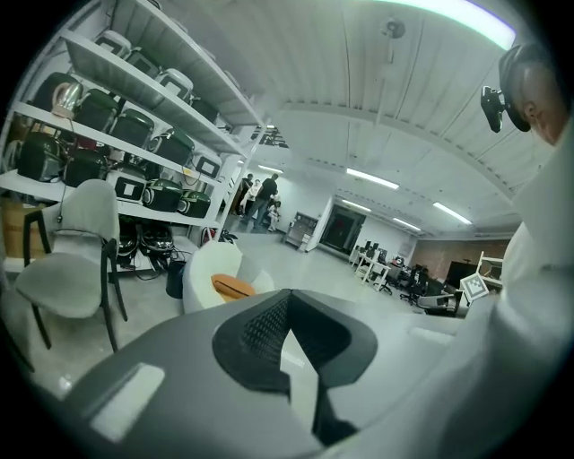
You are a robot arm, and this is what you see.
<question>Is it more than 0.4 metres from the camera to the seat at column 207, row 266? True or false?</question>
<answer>True.</answer>
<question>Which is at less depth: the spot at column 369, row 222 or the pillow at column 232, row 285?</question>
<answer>Looking at the spot at column 369, row 222 and the pillow at column 232, row 285, the camera sits closer to the pillow at column 232, row 285.</answer>
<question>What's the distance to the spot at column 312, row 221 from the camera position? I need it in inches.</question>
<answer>The estimated depth of the spot at column 312, row 221 from the camera is 190.9 inches.</answer>
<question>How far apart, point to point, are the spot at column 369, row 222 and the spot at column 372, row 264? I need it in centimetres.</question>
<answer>distance from the spot at column 369, row 222 to the spot at column 372, row 264 is roughly 250.4 centimetres</answer>
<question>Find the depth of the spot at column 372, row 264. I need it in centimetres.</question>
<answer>From the lens, the spot at column 372, row 264 is about 341.5 centimetres away.</answer>
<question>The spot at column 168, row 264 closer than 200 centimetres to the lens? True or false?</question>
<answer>True.</answer>
